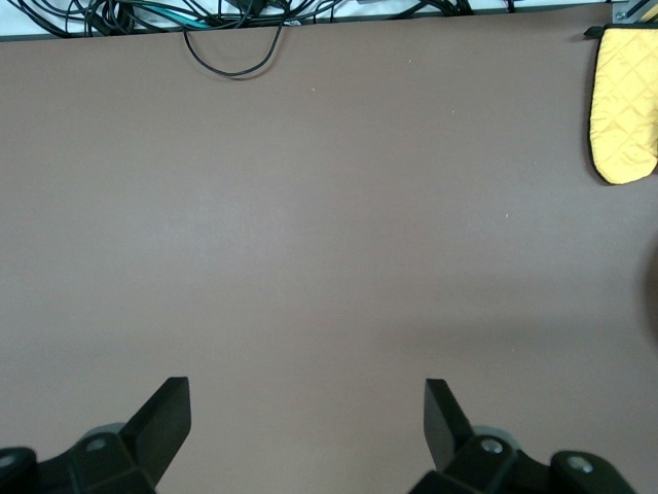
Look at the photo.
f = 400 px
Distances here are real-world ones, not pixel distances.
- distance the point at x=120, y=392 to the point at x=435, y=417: 26 in.
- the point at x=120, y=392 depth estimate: 25 in.
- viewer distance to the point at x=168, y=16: 25 in.
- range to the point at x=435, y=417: 5 in.
